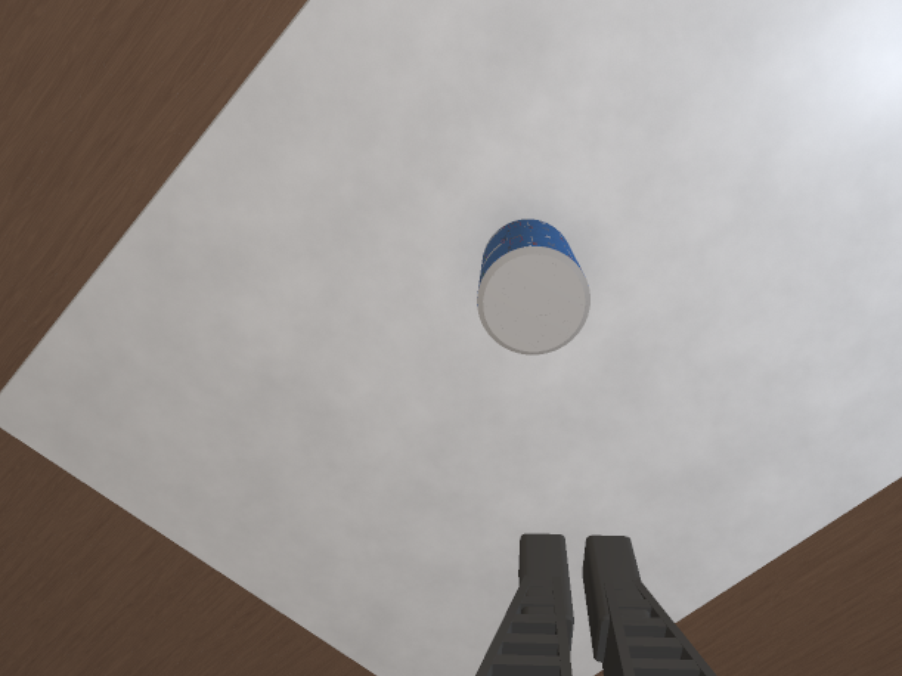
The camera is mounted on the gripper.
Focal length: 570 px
point x=310, y=437 left-right offset relative to the gripper: left by 203 millimetres
fingertips to the can along approach axis: 245 millimetres
jaw tips to point x=789, y=329 forward along the gripper's axis: 356 millimetres
approach-axis distance from fingertips to point x=310, y=437: 342 millimetres
side shift to align with point x=257, y=247: left by 222 millimetres
